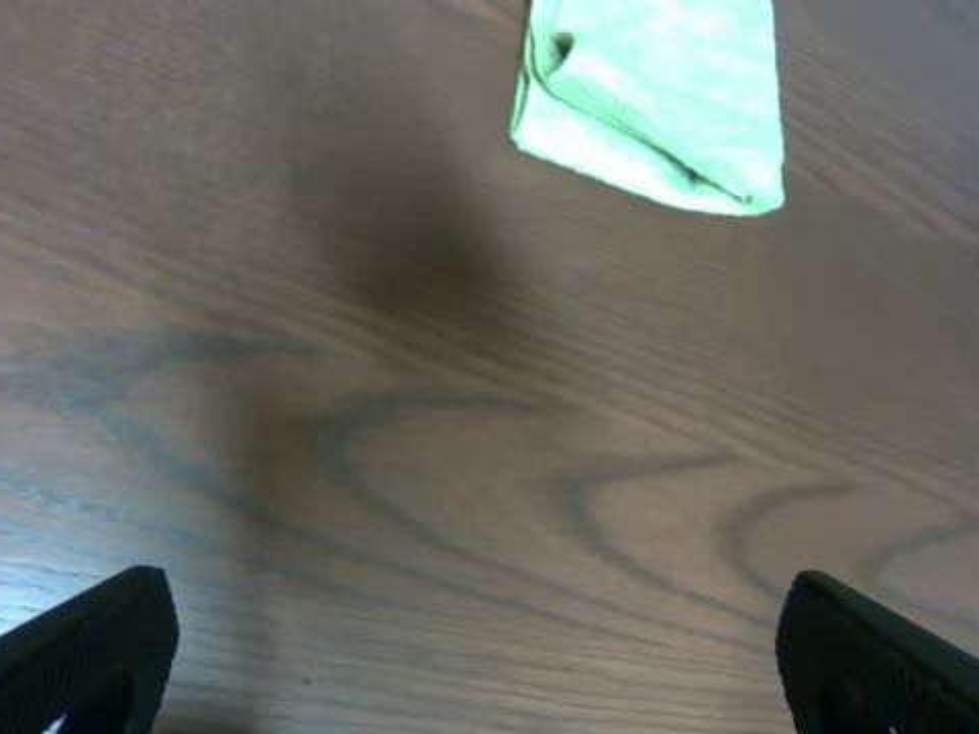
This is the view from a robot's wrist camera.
- gripper lateral delta to the green cloth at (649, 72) (centimeters): 8.9 right
- Up/down to aim the jaws at the green cloth (camera frame): up
- gripper advance to level with the green cloth (centimeters): 28.7
